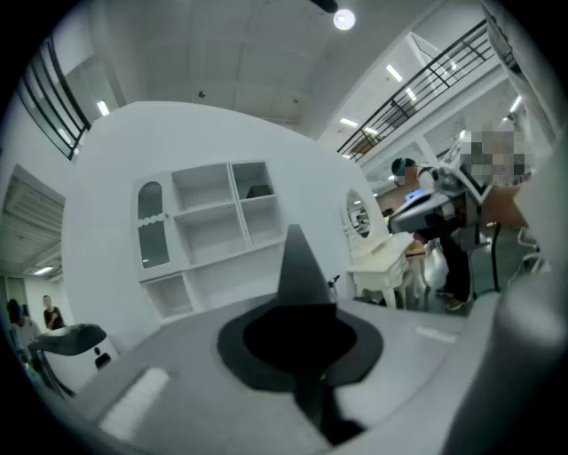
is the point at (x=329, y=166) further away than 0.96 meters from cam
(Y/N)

Y

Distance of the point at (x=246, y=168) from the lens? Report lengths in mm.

974 millimeters

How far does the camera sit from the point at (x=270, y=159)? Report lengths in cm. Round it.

130 centimeters

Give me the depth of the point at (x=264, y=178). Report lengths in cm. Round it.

107 centimeters

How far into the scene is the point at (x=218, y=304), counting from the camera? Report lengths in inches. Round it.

33 inches

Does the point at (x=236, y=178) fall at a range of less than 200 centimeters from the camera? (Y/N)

Y

